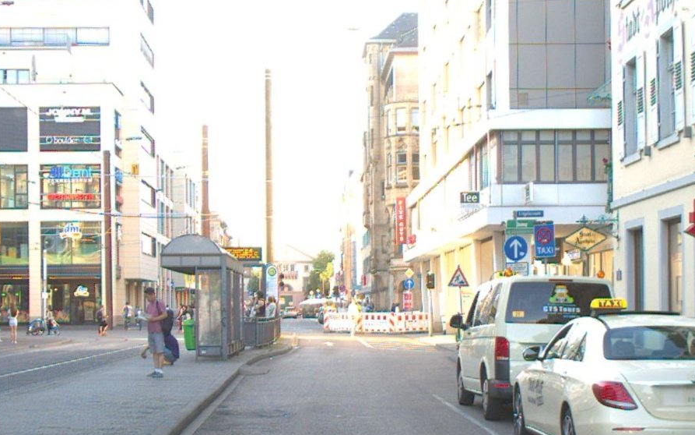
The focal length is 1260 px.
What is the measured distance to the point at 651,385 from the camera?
10.5 m

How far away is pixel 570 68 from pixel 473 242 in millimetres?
10918

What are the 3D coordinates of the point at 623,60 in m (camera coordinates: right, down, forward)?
(6.44, -3.49, 29.70)

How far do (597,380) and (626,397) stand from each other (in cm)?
38

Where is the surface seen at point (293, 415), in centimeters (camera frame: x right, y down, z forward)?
(-77, 266, 1764)

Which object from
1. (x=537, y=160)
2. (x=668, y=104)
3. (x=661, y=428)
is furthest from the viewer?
(x=537, y=160)

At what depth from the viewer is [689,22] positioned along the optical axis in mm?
24720

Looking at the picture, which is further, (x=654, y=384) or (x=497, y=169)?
(x=497, y=169)

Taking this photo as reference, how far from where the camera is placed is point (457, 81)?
60.9 m

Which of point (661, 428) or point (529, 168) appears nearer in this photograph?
point (661, 428)

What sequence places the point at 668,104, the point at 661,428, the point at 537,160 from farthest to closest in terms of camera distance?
the point at 537,160 → the point at 668,104 → the point at 661,428

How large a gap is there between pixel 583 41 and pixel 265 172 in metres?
22.2

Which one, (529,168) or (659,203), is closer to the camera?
(659,203)

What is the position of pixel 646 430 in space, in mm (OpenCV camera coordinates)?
(2497, 1696, 10426)

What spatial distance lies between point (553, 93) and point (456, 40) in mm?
15758

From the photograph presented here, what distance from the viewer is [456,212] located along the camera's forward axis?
52924mm

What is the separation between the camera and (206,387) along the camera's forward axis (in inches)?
851

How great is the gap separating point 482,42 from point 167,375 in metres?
33.5

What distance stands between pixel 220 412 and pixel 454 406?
3786 mm

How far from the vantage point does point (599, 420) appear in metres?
10.7

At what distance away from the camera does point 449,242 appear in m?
58.1

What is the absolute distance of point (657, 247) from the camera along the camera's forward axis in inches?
1056

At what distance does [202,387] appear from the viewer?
70.9 ft
